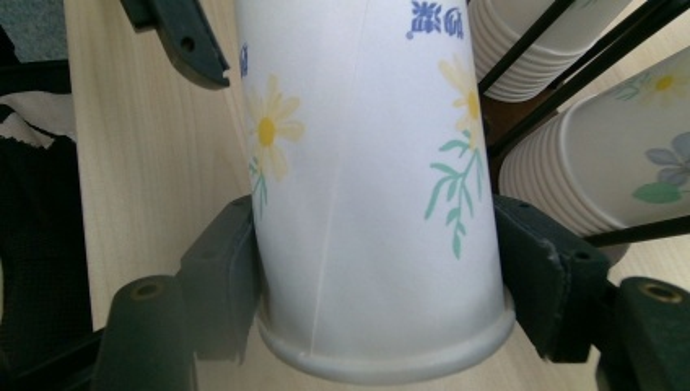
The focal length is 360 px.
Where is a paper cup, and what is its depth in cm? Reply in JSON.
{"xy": [366, 188], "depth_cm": 6.6}
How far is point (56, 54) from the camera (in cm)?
83.9
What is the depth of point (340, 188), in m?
0.07
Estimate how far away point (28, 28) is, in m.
0.85
